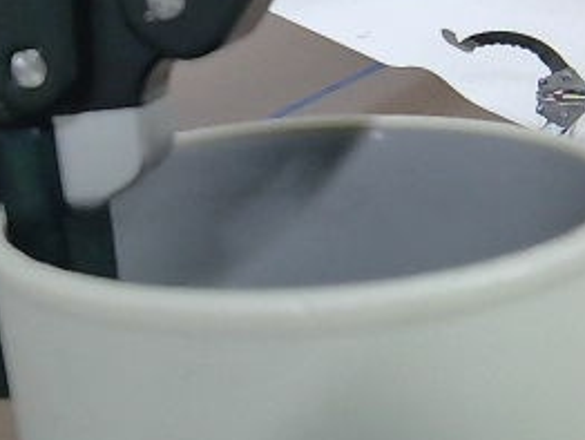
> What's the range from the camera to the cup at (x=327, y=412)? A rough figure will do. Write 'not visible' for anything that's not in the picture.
The depth is 11 centimetres.
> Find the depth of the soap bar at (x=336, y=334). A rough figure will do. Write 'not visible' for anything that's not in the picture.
not visible
